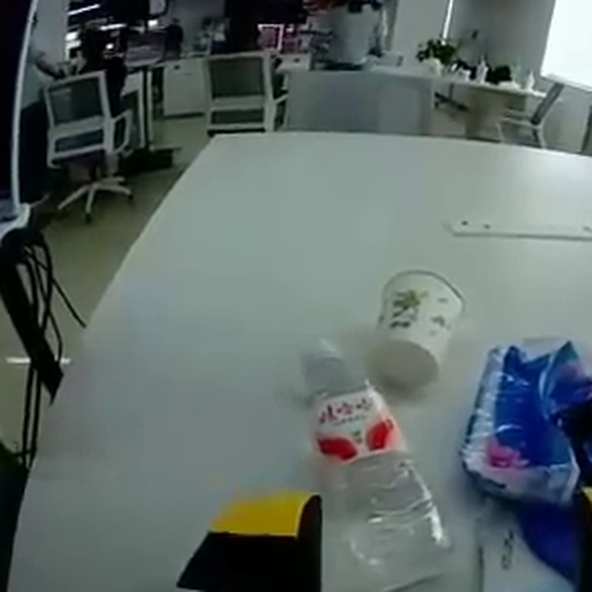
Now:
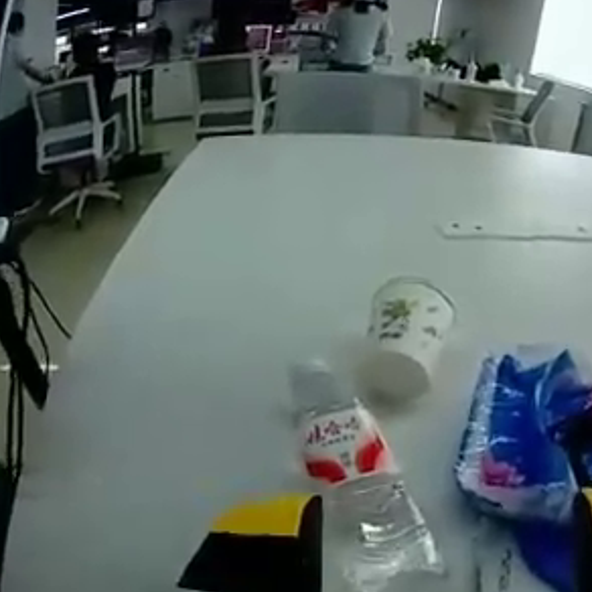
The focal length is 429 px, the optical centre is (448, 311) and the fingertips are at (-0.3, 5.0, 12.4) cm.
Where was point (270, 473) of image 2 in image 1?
[281, 456]
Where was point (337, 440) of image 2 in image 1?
[349, 420]
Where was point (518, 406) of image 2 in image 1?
[522, 394]
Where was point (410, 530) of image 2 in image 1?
[418, 505]
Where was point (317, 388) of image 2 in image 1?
[328, 372]
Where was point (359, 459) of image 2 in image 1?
[370, 437]
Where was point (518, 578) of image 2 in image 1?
[519, 558]
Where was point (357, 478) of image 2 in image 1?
[368, 455]
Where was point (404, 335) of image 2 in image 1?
[413, 324]
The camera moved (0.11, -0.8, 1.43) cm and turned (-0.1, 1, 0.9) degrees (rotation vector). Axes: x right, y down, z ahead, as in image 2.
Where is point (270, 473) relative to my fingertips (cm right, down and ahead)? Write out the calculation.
In image 1: (281, 456)
Lens distortion: too large to triangulate
Estimated depth ≈ 25.4 cm
Right of the camera ≈ -11.9 cm
Down from the camera ≈ 10.8 cm
From the fingertips = (right, down, depth) - fingertips = (-11.9, 10.8, 25.4) - (-0.3, 5.0, 12.4) = (-11.6, 5.8, 13.0) cm
If I closed now, would that point be between the fingertips? no
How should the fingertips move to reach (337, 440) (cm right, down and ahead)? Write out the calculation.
In image 1: (349, 420)
Lens distortion: too large to triangulate
Estimated depth ≈ 22.4 cm
Right of the camera ≈ -6.2 cm
Down from the camera ≈ 7.2 cm
From the fingertips = (right, down, depth) - fingertips = (-6.2, 7.2, 22.4) - (-0.3, 5.0, 12.4) = (-5.9, 2.2, 10.0) cm
If I closed now, would that point be between the fingertips? no
